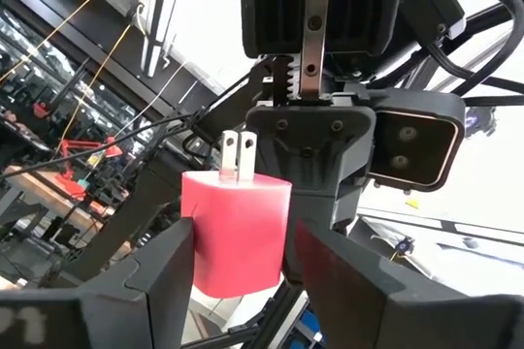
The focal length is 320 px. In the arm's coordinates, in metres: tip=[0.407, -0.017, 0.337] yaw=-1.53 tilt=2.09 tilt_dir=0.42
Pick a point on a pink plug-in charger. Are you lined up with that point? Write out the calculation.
Pink plug-in charger: at (236, 233)
Where the gripper would land if lowered vertically: (249, 232)
Error right in the image ≈ -0.003 m
Error up in the image ≈ -0.007 m
Image right, in the arm's axes = (cos(yaw), sin(yaw)) = (cos(-1.53), sin(-1.53)) = (0.041, -0.999)
Image up, in the arm's axes = (-sin(yaw), cos(yaw)) = (0.999, 0.041)
Move = error right × image right + error up × image up = -0.003 × (0.041, -0.999) + (-0.007) × (0.999, 0.041) = (-0.007, 0.003) m
New position = tip + move = (0.407, -0.017) + (-0.007, 0.003) = (0.400, -0.014) m
Distance to move = √((-0.007)² + 0.003²) = 0.008 m
Lined up (within 0.02 m)? 0.008 < 0.02, so yes
